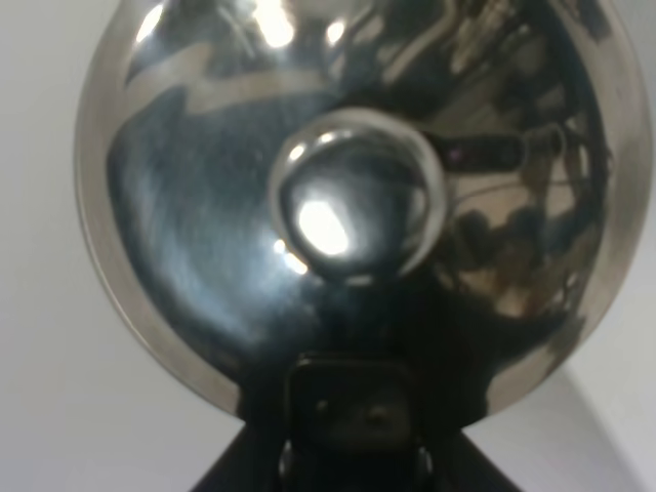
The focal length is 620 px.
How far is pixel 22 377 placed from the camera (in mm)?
305

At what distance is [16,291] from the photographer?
0.987 feet

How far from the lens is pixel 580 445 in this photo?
1.111 ft

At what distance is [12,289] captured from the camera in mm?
300

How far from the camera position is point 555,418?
0.336 meters

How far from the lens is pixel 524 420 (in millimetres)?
328

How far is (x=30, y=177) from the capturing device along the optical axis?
1.003ft

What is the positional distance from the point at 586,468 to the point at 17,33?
1.217 feet

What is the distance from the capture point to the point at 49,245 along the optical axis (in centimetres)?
30.6

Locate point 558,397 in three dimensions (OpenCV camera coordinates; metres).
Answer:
(0.122, 0.080, 0.340)

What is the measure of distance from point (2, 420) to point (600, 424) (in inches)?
12.26

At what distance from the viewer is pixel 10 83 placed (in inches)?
12.18

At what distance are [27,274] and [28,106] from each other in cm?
8.3

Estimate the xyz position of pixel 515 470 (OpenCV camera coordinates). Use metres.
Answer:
(0.093, 0.112, 0.320)

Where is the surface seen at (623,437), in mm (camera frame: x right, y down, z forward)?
(160, 103, 346)

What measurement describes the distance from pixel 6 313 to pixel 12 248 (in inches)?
1.22

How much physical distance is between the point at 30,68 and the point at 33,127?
0.031m
